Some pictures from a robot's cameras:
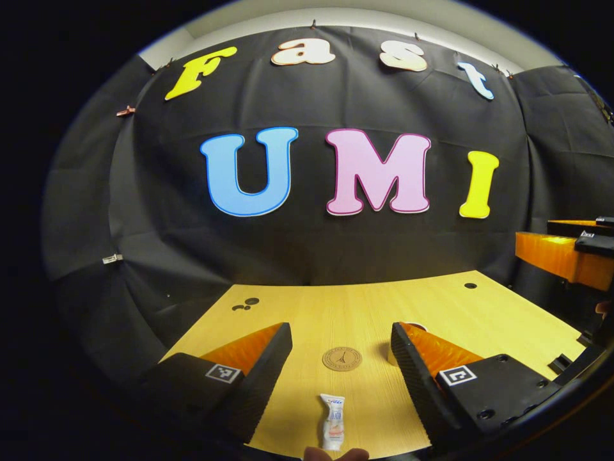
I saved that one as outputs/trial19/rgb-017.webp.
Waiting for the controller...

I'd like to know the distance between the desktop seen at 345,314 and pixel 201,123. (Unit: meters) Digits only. 0.877
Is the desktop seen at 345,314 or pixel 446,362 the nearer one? pixel 446,362
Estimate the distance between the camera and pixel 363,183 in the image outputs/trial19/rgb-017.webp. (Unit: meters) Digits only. 0.629
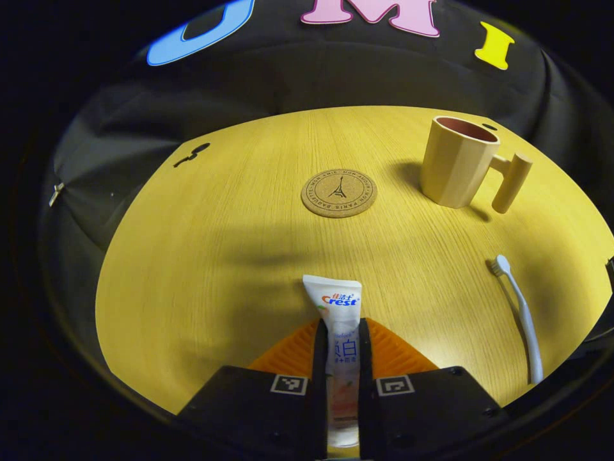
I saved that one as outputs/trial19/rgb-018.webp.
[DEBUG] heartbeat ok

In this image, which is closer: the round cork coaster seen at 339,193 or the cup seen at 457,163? cup
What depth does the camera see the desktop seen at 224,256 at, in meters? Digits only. 0.199
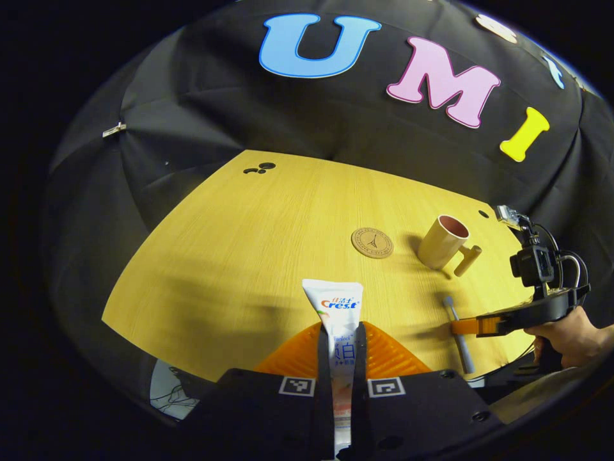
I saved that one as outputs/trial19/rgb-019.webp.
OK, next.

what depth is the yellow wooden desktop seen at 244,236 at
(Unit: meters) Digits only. 0.369
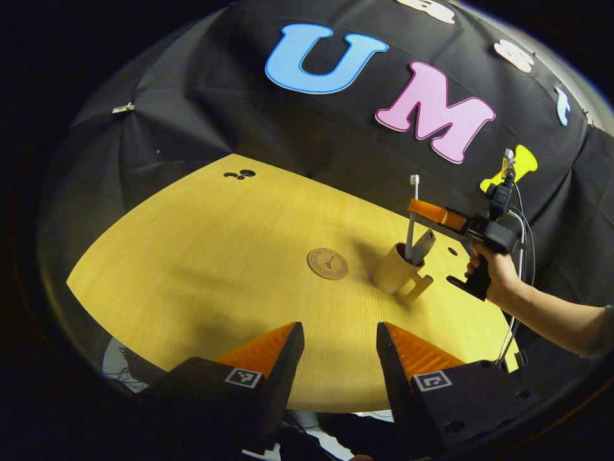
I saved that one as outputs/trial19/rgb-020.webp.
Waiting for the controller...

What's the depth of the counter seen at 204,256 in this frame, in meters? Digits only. 0.333
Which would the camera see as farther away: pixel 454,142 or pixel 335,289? pixel 454,142
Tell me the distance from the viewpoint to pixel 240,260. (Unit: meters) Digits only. 0.354
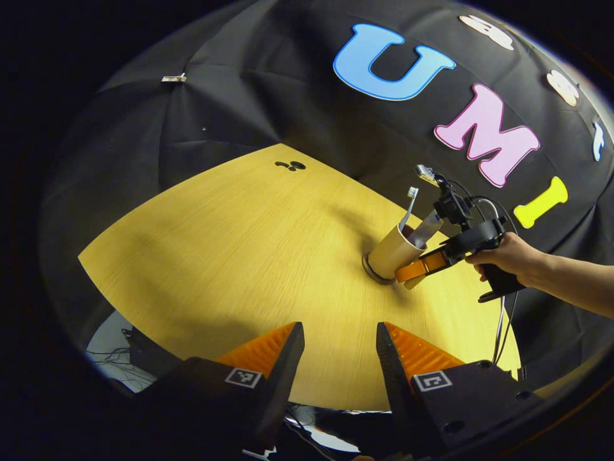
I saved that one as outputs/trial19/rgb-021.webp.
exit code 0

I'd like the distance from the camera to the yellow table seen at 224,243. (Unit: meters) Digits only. 0.313
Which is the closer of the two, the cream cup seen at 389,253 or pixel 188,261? pixel 188,261
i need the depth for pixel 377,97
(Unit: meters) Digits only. 0.459
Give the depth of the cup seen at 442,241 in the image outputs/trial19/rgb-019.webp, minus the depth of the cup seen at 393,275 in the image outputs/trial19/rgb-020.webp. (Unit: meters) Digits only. -0.048
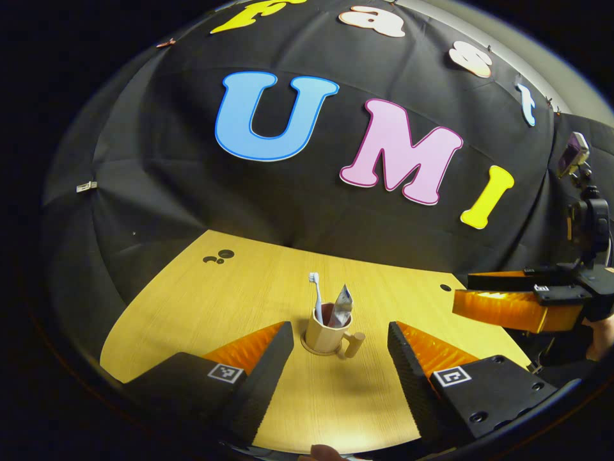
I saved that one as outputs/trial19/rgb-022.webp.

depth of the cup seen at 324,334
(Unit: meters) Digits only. 0.319
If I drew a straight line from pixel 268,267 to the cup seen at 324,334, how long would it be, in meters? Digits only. 0.336
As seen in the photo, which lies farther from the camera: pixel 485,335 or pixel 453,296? pixel 453,296
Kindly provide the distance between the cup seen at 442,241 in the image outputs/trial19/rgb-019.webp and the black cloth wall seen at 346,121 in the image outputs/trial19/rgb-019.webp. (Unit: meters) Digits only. 0.493
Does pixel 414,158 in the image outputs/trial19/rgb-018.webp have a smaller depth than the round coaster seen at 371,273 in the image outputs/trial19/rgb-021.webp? yes
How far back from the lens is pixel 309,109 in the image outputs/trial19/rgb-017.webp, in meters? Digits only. 0.568
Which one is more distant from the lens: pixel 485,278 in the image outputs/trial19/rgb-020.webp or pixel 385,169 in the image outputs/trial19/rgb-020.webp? pixel 385,169 in the image outputs/trial19/rgb-020.webp
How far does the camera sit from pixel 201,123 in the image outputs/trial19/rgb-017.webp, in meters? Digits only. 0.579
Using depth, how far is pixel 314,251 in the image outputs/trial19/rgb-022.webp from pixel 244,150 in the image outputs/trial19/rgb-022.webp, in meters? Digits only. 0.462
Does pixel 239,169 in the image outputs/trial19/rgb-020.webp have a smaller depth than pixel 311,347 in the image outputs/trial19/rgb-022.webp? no
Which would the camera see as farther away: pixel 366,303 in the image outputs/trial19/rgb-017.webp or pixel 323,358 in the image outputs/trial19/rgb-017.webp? pixel 366,303 in the image outputs/trial19/rgb-017.webp
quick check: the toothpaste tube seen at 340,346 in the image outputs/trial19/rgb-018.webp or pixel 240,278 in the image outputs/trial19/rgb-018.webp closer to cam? toothpaste tube seen at 340,346 in the image outputs/trial19/rgb-018.webp
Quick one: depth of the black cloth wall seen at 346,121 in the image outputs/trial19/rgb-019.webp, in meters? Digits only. 0.553
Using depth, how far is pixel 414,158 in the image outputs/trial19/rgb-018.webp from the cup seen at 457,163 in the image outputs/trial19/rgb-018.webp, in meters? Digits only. 0.131
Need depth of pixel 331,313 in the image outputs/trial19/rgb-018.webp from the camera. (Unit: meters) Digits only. 0.129
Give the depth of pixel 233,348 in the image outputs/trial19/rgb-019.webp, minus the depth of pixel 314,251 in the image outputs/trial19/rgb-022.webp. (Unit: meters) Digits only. -0.543
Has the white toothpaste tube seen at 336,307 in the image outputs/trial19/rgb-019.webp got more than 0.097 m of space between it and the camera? yes
